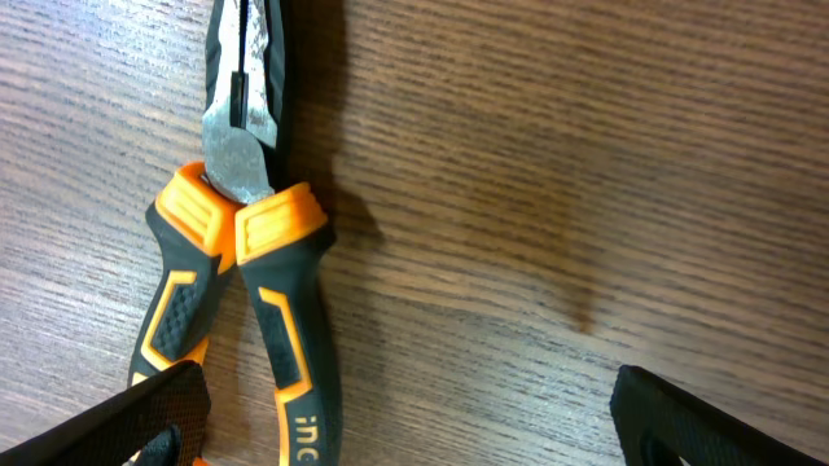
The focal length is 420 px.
Question: how much do we translate the arm in the plane at right angles to the fingers to target the pliers
Report lengths in millimetres.
Answer: Left by 40 mm and up by 35 mm

Question: Compute the distance along the gripper's forward axis from the finger tips to the pliers. Report lengths in millimetres.
Answer: 14 mm

